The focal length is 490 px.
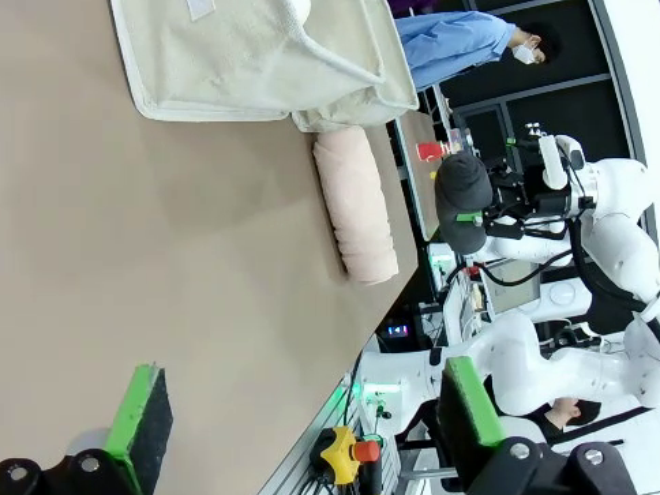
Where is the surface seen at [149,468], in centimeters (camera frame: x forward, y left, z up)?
(10.8, 4.4, -5.5)

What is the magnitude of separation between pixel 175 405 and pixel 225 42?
0.251 metres

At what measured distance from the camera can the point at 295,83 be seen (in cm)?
38.4

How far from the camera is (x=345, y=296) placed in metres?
0.673

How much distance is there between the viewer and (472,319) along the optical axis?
9.154ft

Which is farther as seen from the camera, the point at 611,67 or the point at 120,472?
the point at 611,67

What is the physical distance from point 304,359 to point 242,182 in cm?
20.0

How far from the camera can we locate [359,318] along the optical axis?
710 mm

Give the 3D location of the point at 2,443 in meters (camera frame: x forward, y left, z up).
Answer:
(0.191, 0.158, -0.098)

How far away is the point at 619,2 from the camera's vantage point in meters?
3.349

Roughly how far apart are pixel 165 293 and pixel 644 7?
14.901 feet

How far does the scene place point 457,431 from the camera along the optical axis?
0.117 metres

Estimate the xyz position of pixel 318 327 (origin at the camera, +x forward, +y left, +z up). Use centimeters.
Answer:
(56.9, 1.3, -9.3)

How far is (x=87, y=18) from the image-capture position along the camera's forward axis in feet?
0.969

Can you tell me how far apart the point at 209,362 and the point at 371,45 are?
0.392 meters

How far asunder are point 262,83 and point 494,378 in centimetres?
80.4

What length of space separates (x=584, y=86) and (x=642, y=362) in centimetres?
385.3

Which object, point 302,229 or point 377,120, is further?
point 377,120

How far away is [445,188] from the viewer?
709mm

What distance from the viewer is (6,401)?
0.200 m

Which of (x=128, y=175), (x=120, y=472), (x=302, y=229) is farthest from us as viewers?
(x=302, y=229)

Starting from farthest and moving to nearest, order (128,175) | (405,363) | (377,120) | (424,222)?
(424,222) → (405,363) → (377,120) → (128,175)

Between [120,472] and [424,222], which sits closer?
[120,472]
